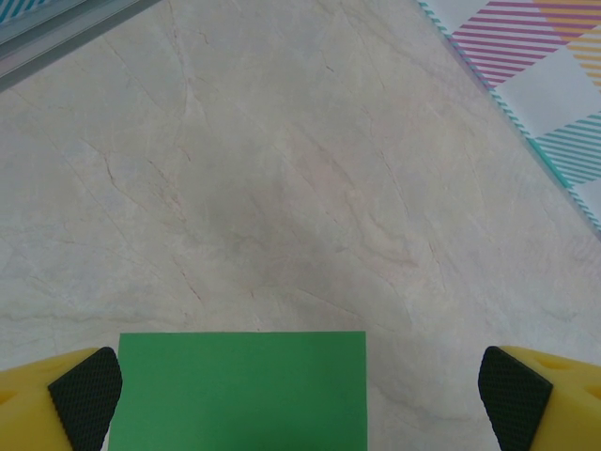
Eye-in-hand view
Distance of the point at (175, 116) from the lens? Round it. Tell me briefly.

That's 29 centimetres.

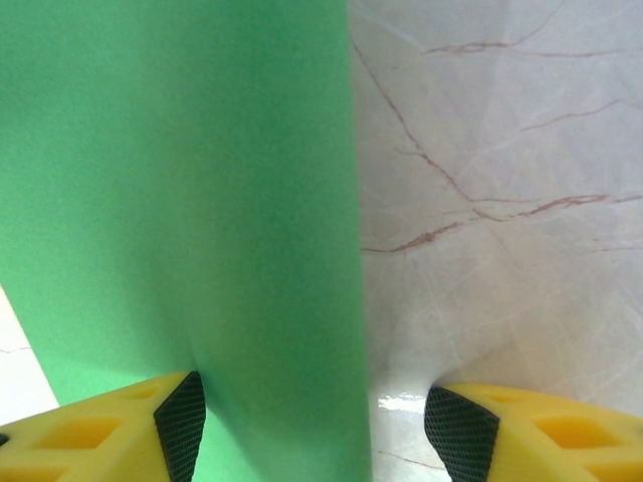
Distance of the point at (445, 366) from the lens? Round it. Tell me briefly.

That's 8 centimetres.

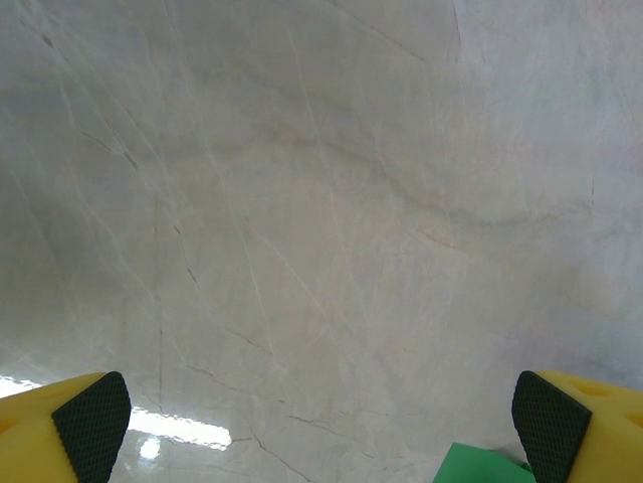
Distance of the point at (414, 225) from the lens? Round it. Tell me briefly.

That's 18 centimetres.

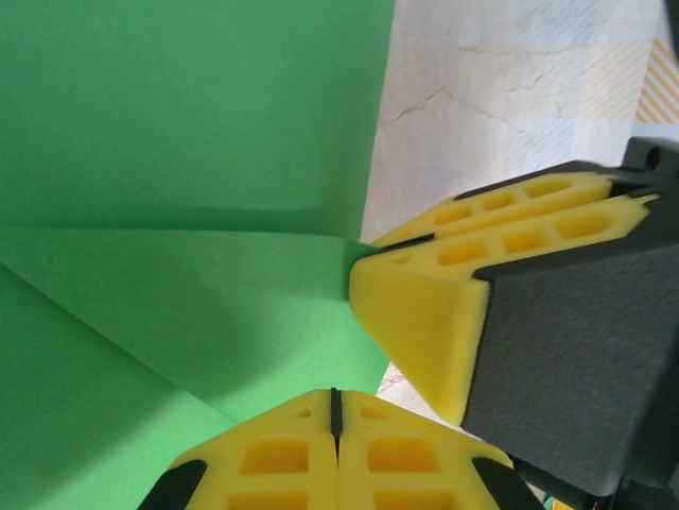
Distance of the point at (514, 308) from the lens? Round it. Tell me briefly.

That's 8 centimetres.

